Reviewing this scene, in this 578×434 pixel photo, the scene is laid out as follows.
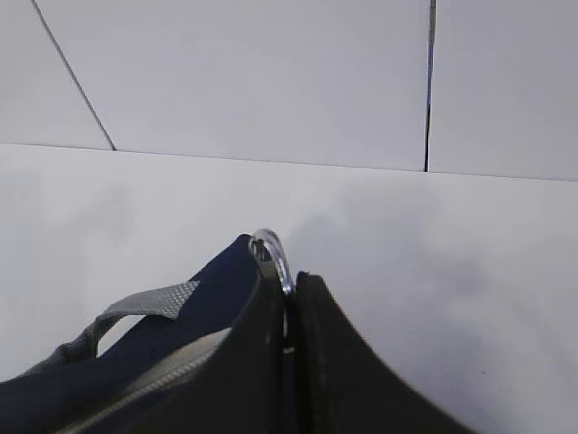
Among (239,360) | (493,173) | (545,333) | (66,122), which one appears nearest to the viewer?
(239,360)

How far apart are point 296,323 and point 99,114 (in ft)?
1.807

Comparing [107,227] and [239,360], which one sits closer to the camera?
[239,360]

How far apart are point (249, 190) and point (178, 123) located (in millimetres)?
114

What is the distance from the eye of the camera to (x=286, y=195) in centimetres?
53.2

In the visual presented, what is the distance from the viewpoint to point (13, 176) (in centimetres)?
65.5

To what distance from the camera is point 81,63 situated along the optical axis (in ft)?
1.728

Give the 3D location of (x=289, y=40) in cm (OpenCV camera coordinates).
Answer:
(0.0, -15.8, 43.0)

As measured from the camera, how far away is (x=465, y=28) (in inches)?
14.83

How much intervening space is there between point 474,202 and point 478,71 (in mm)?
131

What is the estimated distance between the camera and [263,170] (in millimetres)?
565

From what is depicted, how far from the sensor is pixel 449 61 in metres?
0.402

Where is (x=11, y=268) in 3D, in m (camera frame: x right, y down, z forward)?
(-0.303, 0.056, 0.538)

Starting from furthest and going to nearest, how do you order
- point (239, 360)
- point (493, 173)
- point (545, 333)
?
point (493, 173) → point (545, 333) → point (239, 360)

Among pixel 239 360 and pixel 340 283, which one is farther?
pixel 340 283

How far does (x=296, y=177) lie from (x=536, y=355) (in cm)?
29.2

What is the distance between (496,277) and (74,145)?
535 mm

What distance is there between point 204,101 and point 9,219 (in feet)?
0.944

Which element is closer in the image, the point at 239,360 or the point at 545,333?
the point at 239,360

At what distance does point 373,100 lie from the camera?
45.5 centimetres

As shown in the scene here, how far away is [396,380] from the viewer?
75 mm

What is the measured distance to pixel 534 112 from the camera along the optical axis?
1.370 feet

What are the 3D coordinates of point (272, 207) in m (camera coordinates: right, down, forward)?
(-0.018, -0.011, 0.524)
